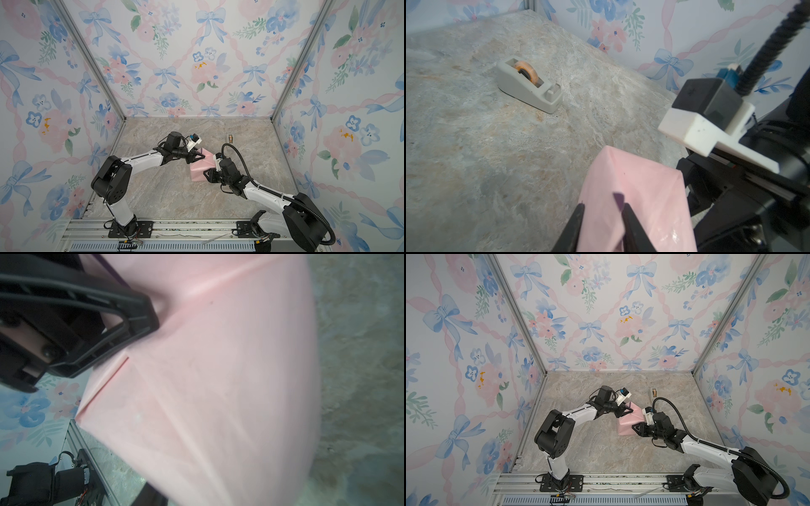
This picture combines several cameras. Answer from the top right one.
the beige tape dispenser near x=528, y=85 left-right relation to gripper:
left
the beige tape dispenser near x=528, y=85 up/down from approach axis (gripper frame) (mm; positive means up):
+37
